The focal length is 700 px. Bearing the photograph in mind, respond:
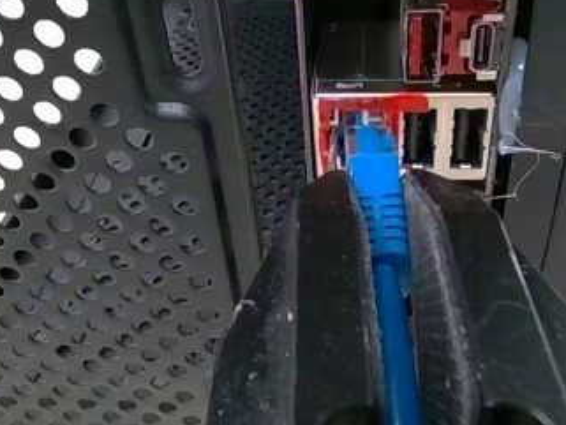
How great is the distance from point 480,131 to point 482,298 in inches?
2.52

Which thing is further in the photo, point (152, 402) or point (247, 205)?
point (152, 402)

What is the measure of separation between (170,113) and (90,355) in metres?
0.08

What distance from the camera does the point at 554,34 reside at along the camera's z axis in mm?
110

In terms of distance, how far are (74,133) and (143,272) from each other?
0.122 feet

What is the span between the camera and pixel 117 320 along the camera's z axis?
16.2 cm

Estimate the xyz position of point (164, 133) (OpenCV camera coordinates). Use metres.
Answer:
(-0.021, -0.014, 0.125)

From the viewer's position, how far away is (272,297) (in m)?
0.07

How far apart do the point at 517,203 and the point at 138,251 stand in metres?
0.08

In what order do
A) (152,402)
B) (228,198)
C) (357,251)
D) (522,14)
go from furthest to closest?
(152,402) > (228,198) > (522,14) > (357,251)

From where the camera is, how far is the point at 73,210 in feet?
0.46

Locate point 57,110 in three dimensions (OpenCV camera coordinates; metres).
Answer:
(-0.040, -0.018, 0.123)

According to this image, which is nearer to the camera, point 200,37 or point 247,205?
point 200,37

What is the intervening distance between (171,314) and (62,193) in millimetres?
39

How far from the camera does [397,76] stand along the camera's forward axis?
122 millimetres

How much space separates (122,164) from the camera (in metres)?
0.13

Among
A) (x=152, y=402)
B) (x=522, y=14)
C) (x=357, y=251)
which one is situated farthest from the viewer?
(x=152, y=402)

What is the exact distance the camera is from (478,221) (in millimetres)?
77

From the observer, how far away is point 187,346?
0.545 feet

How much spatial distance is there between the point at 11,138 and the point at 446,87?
0.259ft

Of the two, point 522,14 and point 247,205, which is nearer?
point 522,14

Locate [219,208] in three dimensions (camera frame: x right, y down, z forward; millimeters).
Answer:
(-12, -1, 138)

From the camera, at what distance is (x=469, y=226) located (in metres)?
0.08
